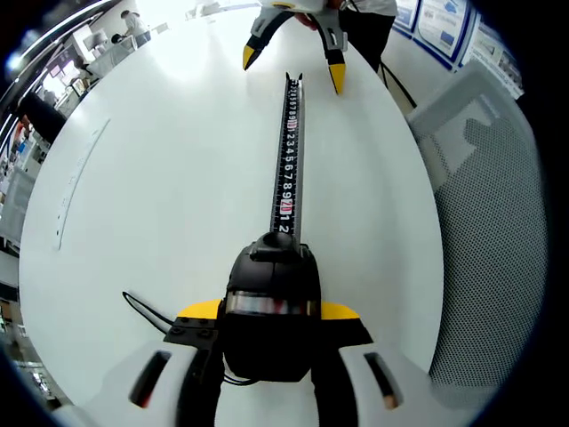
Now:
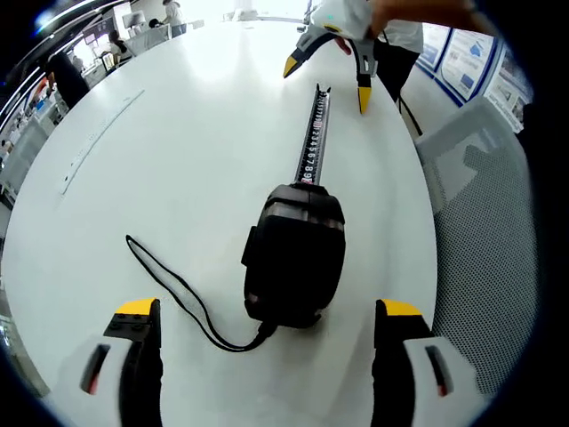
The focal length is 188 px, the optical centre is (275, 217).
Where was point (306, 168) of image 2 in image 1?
[284, 186]
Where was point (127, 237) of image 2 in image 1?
[124, 293]
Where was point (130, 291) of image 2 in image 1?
[142, 341]
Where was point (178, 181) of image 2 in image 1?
[155, 226]
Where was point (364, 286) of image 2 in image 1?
[364, 305]
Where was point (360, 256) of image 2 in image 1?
[358, 275]
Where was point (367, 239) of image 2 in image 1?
[364, 254]
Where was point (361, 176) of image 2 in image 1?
[350, 178]
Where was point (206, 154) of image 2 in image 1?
[176, 189]
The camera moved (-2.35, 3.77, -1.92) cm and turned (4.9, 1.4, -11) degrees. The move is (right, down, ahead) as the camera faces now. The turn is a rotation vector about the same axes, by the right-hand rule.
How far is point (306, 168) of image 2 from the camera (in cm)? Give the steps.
Same point in image 1: (284, 186)
Lens distortion: small
With the camera's turn undone = (284, 186) rotated by (-4.9, -1.4, 11) degrees = (284, 204)
Disparity in y = 204 − 168 = 36 px
Pixels from centre = 204 − 217 = -13 px
Depth = (focal length × move down − pixels from centre × move ahead) ÷ disparity = (188 × 3.77 − (-13) × (-1.92)) ÷ 36 = (708.76 − 24.96) ÷ 36 = 683.8 ÷ 36 = 19.0 cm
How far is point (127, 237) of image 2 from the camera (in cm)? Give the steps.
Same point in image 1: (124, 293)
Lens distortion: too large to triangulate
Depth ≈ 14.1 cm
